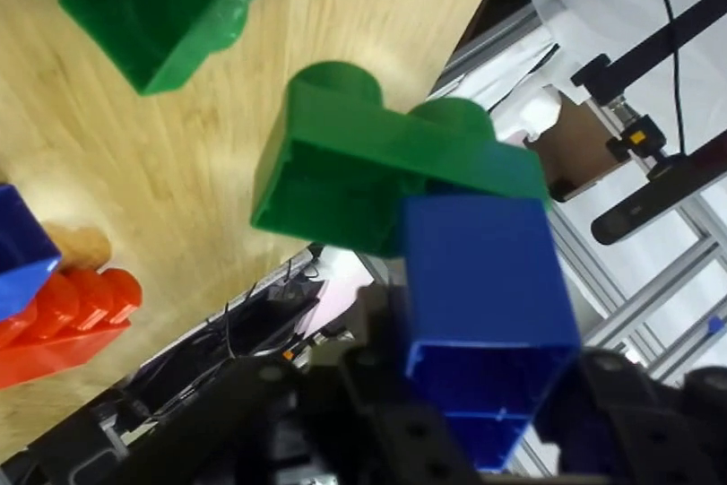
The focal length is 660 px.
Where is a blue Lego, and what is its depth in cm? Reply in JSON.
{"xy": [493, 271], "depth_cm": 13.5}
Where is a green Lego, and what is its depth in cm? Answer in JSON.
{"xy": [415, 151], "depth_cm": 15.1}
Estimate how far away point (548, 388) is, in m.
0.137
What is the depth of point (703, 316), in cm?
114.5
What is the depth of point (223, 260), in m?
0.520
